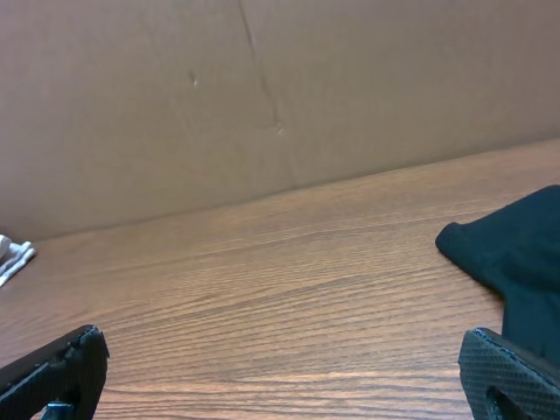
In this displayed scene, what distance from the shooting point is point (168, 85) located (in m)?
0.573

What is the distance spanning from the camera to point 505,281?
32.4cm

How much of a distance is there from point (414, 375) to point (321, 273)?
16.0 centimetres

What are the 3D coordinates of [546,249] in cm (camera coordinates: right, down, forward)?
(23.4, 3.4, 32.8)

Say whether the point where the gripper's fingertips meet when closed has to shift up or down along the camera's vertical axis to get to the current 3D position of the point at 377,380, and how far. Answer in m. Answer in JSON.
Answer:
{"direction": "down", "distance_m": 0.095}

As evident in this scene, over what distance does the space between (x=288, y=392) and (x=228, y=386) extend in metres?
0.056

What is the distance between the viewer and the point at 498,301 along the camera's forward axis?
0.317 meters

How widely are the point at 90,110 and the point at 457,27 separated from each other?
0.560 metres

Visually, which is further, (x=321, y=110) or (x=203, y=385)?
(x=321, y=110)

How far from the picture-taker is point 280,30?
1.690ft

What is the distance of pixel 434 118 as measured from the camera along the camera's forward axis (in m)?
0.558

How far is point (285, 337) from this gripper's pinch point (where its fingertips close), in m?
0.271

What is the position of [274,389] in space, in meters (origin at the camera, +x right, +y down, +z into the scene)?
(-0.004, 0.145, 0.305)

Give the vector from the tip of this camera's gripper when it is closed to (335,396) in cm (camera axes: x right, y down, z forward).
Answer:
(4.1, 10.6, 18.9)

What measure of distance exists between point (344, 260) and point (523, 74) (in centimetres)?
36.5

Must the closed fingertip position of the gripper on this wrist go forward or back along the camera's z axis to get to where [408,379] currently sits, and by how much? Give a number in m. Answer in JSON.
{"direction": "forward", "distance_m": 0.183}

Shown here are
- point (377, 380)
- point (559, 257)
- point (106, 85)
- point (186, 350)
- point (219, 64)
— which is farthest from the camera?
point (106, 85)

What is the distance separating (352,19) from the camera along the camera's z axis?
1.633 ft

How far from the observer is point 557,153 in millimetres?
503

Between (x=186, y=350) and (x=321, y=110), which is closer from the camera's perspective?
(x=186, y=350)

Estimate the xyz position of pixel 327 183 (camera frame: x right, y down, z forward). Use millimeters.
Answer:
(79, -44, 636)

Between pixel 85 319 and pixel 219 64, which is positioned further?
pixel 219 64

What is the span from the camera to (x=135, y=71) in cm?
56.6

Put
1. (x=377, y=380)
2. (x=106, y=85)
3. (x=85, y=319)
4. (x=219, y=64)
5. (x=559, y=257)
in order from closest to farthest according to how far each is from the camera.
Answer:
(x=377, y=380)
(x=559, y=257)
(x=85, y=319)
(x=219, y=64)
(x=106, y=85)

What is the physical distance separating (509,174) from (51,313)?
25.29 inches

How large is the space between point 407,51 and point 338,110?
12.2 centimetres

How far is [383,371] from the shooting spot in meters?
0.291
